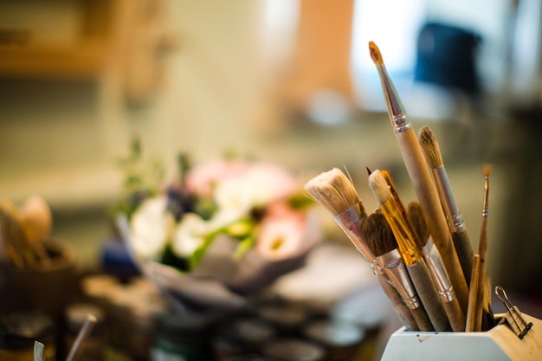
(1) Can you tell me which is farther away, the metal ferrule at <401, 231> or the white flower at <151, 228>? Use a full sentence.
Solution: Between the metal ferrule at <401, 231> and the white flower at <151, 228>, the one lying at greater depth is the white flower.
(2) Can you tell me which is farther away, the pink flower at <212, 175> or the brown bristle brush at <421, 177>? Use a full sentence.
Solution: Between the pink flower at <212, 175> and the brown bristle brush at <421, 177>, the one lying at greater depth is the pink flower.
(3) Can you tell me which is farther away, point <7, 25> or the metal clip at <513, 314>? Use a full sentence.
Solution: Between point <7, 25> and the metal clip at <513, 314>, the one lying at greater depth is point <7, 25>.
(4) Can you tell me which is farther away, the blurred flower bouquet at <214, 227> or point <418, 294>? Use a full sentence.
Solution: Between the blurred flower bouquet at <214, 227> and point <418, 294>, the one lying at greater depth is the blurred flower bouquet at <214, 227>.
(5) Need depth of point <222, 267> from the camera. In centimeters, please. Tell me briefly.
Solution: Point <222, 267> lies at roughly 93.1 cm from the camera.
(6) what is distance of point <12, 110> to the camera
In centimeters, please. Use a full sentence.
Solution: The estimated depth of point <12, 110> from the camera is 129.0 cm.
